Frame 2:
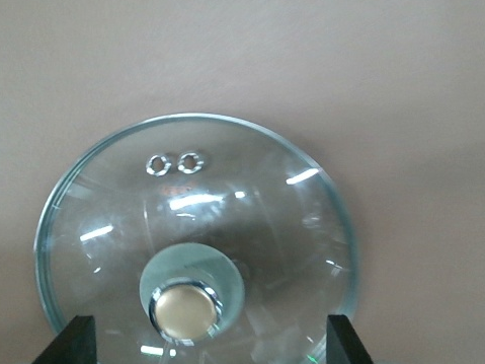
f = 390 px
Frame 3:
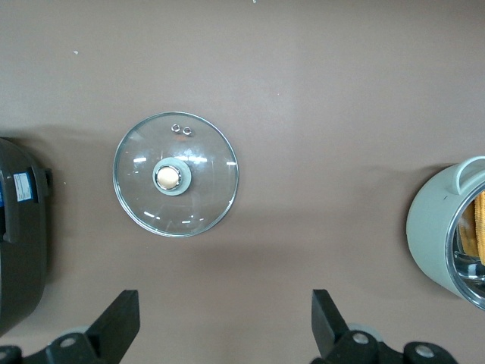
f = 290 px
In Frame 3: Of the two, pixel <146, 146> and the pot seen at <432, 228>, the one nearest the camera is the pot seen at <432, 228>.
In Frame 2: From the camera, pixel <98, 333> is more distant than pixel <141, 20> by 4.5 centimetres.
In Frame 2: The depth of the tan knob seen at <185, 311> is 23.9 centimetres.
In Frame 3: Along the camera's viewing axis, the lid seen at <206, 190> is 55.9 centimetres out.
